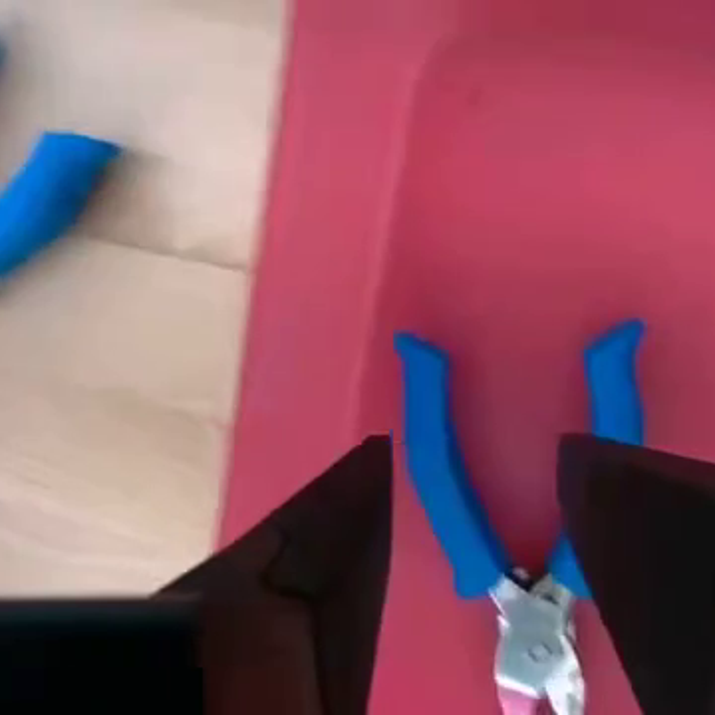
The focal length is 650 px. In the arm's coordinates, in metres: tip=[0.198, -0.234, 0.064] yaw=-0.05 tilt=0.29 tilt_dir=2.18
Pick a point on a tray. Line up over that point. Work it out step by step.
Tray: pixel (515, 505)
Where the gripper would land: (507, 385)
Gap right in the picture ≈ 0.003 m
Gap up in the picture ≈ -0.036 m
Picture right, in the arm's axes = (cos(yaw), sin(yaw)) = (cos(-0.05), sin(-0.05)) = (0.999, -0.050)
Picture up, in the arm's axes = (-sin(yaw), cos(yaw)) = (0.050, 0.999)
Move = gap right × picture right + gap up × picture up = 0.003 × (0.999, -0.050) + (-0.036) × (0.050, 0.999) = (0.001, -0.036) m
Goal = tip + move = (0.198, -0.234) + (0.001, -0.036) = (0.199, -0.270) m
Length of the move = √(0.001² + (-0.036)²) = 0.036 m
Lined up to begin with (within 0.02 m)? 0.036 ≥ 0.02, so no
